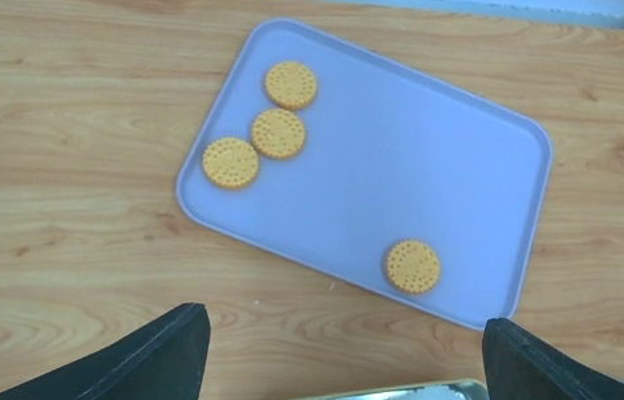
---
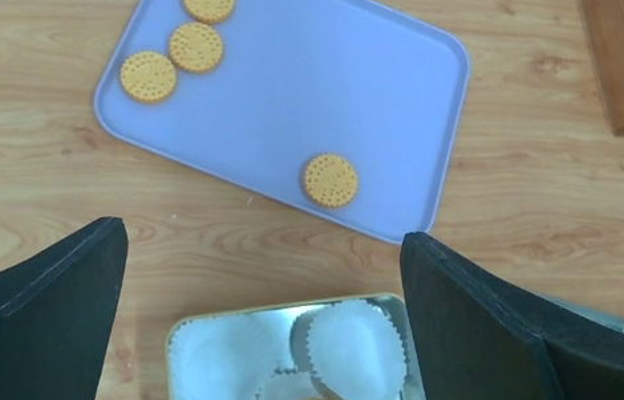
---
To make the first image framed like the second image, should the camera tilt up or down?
down

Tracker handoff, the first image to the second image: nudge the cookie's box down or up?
up

